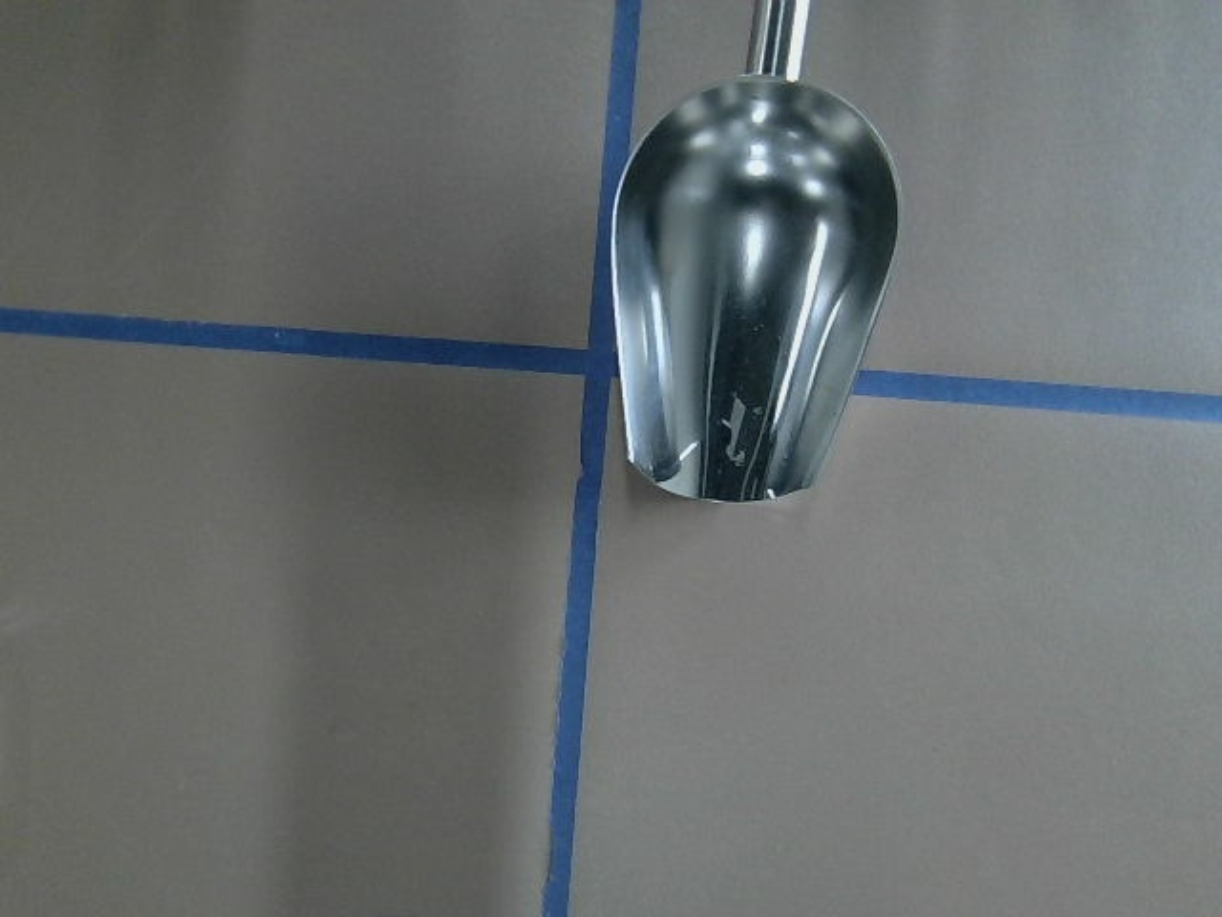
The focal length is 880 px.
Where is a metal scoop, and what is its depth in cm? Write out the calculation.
Pixel: (757, 201)
Opposite edges: (613, 251), (892, 251)
Size in the image = 892 - 613 = 279 px
True size ≈ 9.5 cm
Depth = focal length * true size / size in the image = 880 * 9.5 / 279 = 30.0 cm
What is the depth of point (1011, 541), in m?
0.337
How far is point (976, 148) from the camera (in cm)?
33.5
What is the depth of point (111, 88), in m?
0.348
